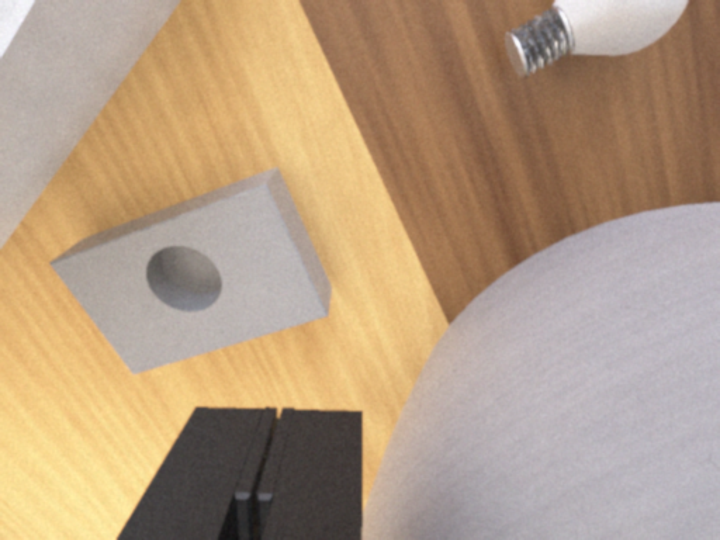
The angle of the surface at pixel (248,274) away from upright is 90°.
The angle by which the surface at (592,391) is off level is 78°.
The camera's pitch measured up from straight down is 27°.
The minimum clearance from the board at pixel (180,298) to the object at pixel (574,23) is 7.0 cm.
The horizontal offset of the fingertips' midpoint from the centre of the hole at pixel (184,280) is 3.9 cm.
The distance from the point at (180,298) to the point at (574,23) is 13.1 cm.
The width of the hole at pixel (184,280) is 2.2 cm.
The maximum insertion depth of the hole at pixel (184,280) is 1.1 cm.
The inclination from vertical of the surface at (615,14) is 58°.
